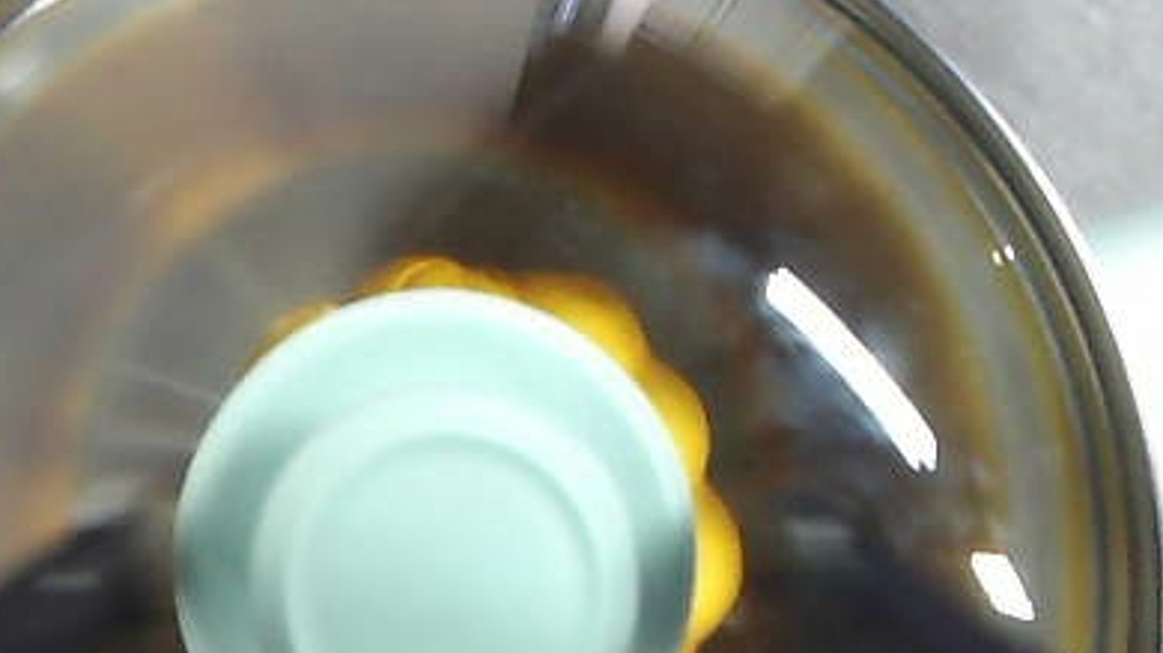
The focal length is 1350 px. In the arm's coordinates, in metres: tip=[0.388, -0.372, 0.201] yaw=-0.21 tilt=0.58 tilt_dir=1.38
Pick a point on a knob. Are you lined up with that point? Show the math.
Knob: at (436, 556)
Where the gripper would land: (468, 541)
Error right in the picture ≈ -0.003 m
Error up in the picture ≈ -0.002 m
Picture right, in the arm's axes = (cos(yaw), sin(yaw)) = (cos(-0.21), sin(-0.21)) = (0.978, -0.208)
Picture up, in the arm's axes = (-sin(yaw), cos(yaw)) = (0.208, 0.978)
Move = error right × picture right + error up × picture up = -0.003 × (0.978, -0.208) + (-0.002) × (0.208, 0.978) = (-0.003, -0.001) m
Goal = tip + move = (0.388, -0.372) + (-0.003, -0.001) = (0.385, -0.373) m
Length of the move = √((-0.003)² + (-0.001)²) = 0.003 m
Lined up (within 0.02 m)? 0.003 < 0.02, so yes
